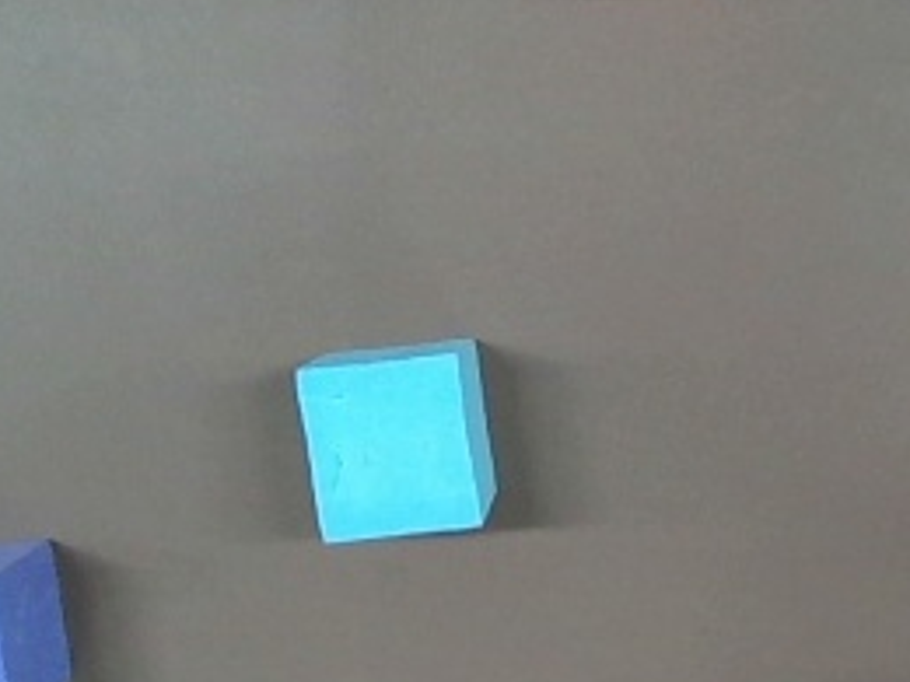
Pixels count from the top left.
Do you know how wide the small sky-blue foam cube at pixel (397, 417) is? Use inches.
2.5
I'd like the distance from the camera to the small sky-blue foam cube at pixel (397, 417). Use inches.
18.7
